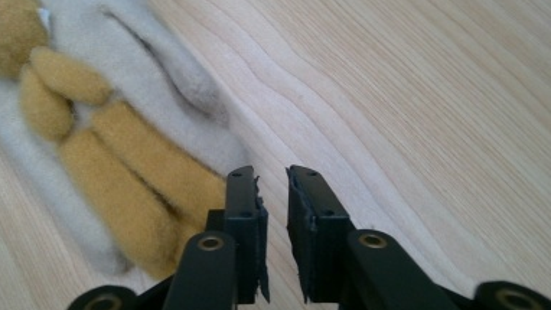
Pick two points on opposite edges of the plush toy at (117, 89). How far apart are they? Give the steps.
Actual span: about 8.7 cm
Endpoints: (17, 164), (179, 43)
Span in the image = sqrt((179 - 17)^2 + (164 - 43)^2) = 202 px
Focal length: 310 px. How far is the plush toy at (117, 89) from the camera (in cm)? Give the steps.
Distance from the camera = focal length * actual span / span in the image = 310 * 8.7 / 202 = 13.4 cm
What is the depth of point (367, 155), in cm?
15.8
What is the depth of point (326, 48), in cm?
17.7
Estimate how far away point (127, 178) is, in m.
0.126
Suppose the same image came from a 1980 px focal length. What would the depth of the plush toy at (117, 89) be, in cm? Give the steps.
Distance from the camera = focal length * actual span / span in the image = 1980 * 8.7 / 202 = 85.3 cm
